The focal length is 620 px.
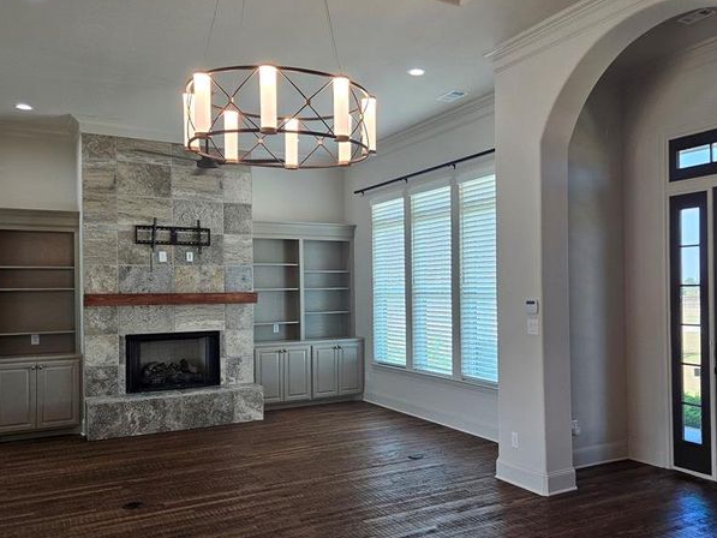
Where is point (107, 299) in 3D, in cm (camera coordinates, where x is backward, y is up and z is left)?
(-716, -35, 277)

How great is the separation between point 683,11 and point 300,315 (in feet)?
20.0

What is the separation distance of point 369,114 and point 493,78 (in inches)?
87.6

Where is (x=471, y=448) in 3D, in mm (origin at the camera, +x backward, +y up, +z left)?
(-5866, -1724, -1085)

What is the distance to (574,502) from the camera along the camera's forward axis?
428cm

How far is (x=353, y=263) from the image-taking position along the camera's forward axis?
29.6 feet

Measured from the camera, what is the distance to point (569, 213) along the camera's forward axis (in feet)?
17.0

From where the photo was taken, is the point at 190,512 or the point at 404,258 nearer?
the point at 190,512

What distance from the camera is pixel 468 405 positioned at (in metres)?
6.52

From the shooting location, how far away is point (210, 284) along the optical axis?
7.77 m

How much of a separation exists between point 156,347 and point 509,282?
469 cm

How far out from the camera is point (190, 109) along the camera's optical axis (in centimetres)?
360

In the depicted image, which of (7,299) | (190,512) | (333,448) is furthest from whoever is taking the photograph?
(7,299)

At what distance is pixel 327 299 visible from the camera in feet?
30.1

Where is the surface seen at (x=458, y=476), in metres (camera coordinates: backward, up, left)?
(-5.01, -1.70, -0.82)

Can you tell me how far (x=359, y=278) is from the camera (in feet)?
29.0

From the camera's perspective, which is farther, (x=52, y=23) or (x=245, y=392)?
(x=245, y=392)

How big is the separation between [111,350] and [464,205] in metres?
4.24

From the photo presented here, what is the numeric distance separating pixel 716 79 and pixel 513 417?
9.88ft

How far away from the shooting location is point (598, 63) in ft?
14.0

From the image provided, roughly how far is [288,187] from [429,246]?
8.84ft

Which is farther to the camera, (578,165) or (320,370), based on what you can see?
(320,370)

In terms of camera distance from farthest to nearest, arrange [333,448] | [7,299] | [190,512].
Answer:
[7,299] > [333,448] > [190,512]
